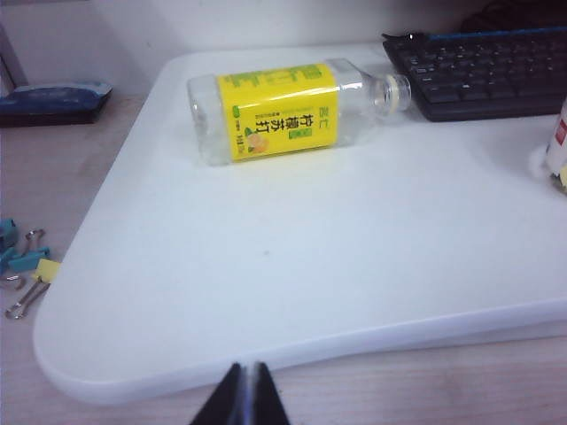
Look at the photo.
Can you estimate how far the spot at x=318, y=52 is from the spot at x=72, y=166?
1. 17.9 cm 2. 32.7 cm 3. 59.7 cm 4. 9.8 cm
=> 2. 32.7 cm
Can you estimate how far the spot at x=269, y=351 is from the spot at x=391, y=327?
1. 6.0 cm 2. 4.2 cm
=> 1. 6.0 cm
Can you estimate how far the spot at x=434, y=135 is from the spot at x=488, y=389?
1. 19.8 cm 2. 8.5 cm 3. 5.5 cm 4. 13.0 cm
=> 1. 19.8 cm
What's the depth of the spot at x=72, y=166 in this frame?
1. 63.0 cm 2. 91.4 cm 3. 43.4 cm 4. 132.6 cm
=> 3. 43.4 cm
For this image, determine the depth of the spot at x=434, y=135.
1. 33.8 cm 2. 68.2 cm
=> 1. 33.8 cm
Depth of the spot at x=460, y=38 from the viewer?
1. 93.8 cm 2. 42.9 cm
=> 2. 42.9 cm
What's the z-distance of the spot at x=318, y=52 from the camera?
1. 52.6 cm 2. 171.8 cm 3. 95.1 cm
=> 1. 52.6 cm
